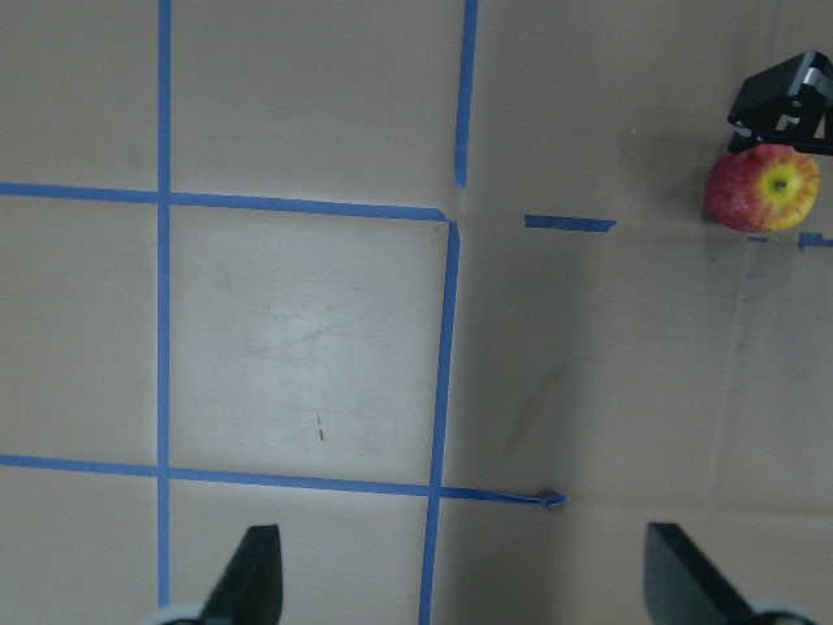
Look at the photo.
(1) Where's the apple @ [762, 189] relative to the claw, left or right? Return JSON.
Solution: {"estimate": "right"}
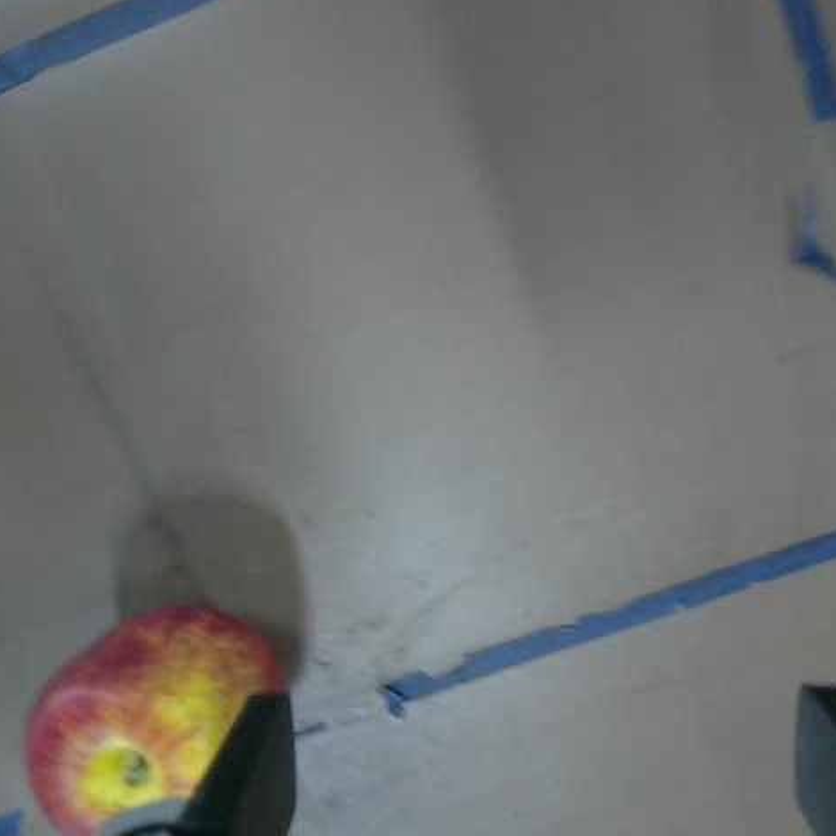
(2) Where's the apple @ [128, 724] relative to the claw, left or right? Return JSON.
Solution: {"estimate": "left"}
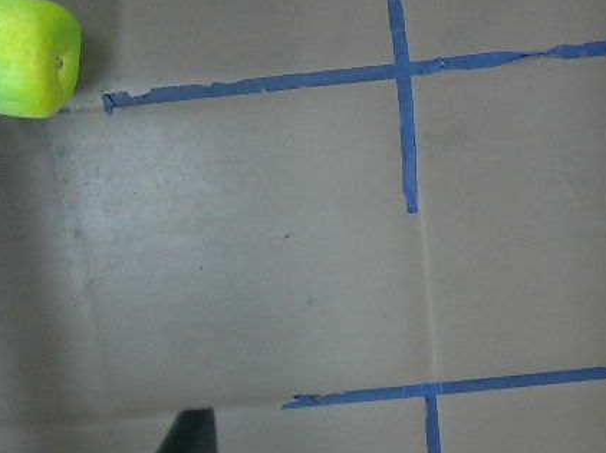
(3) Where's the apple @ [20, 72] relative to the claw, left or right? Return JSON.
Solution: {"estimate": "left"}
